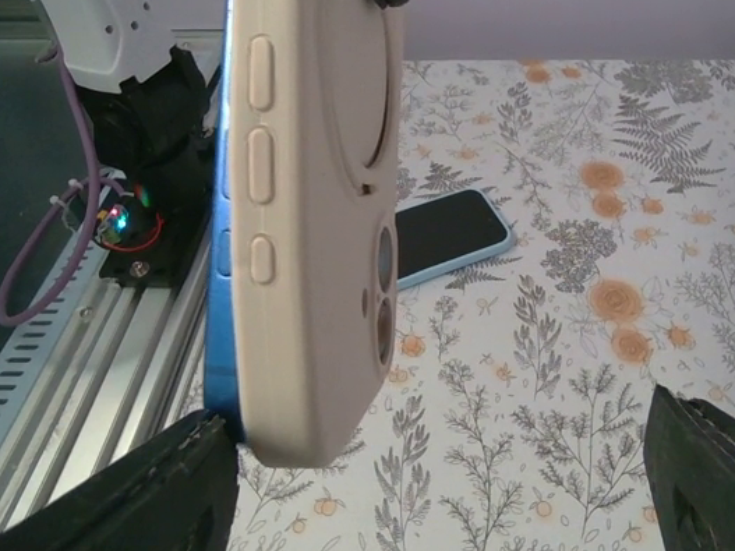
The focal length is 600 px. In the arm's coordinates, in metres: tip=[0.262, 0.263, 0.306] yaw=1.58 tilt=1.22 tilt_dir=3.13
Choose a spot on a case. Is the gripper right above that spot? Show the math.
Case: at (307, 168)
Going straight down, the gripper lands: below the image
Error right in the image ≈ -0.023 m
Error up in the image ≈ 0.027 m
Image right, in the arm's axes = (cos(yaw), sin(yaw)) = (cos(1.58), sin(1.58)) = (-0.009, 1.000)
Image up, in the arm's axes = (-sin(yaw), cos(yaw)) = (-1.000, -0.009)
Move = error right × image right + error up × image up = -0.023 × (-0.009, 1.000) + 0.027 × (-1.000, -0.009) = (-0.027, -0.023) m
Goal = tip + move = (0.262, 0.263) + (-0.027, -0.023) = (0.235, 0.240) m
Distance to move = √((-0.027)² + (-0.023)²) = 0.035 m
Lined up (within 0.02 m)? 0.035 ≥ 0.02, so no
